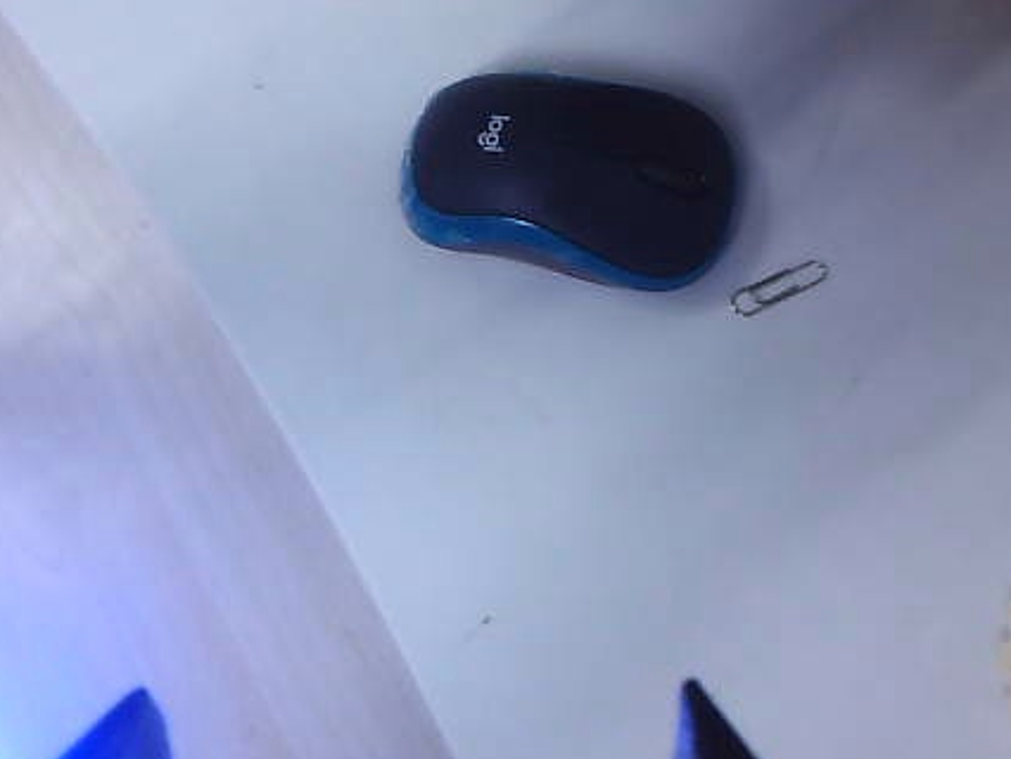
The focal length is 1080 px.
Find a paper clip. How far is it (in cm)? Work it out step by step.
Pixel: (796, 281)
Endpoints: (734, 307), (825, 266)
Span in pixels = sqrt((825 - 734)**2 + (307 - 266)**2) = 100 px
True span ~ 2.8 cm
Distance = focal length * true span / span in pixels = 1080 * 2.8 / 100 = 30.2 cm
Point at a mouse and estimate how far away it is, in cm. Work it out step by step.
Pixel: (596, 181)
Endpoints: (409, 142), (733, 207)
Span in pixels = sqrt((733 - 409)**2 + (207 - 142)**2) = 330 px
True span ~ 9.3 cm
Distance = focal length * true span / span in pixels = 1080 * 9.3 / 330 = 30.4 cm
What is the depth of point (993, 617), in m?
0.273
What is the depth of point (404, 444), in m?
0.309
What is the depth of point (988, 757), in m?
0.263
